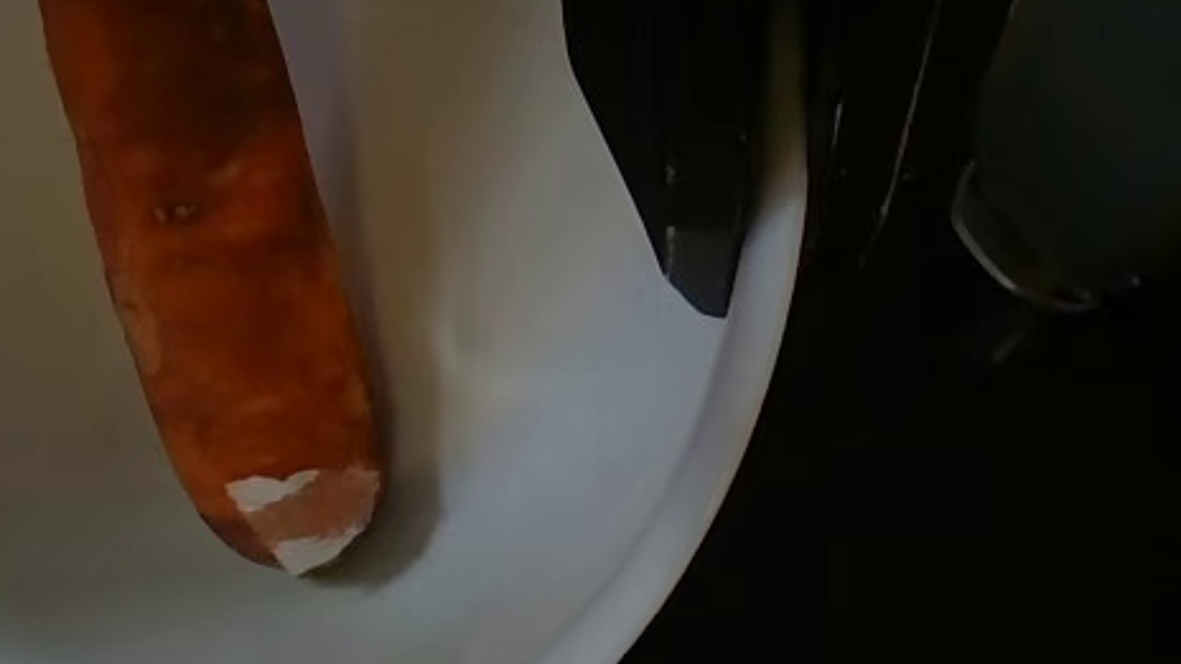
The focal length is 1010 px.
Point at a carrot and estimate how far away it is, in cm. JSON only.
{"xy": [194, 181], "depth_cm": 13.1}
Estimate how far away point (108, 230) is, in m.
0.135
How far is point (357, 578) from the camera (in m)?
0.144
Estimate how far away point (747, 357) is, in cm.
8.2
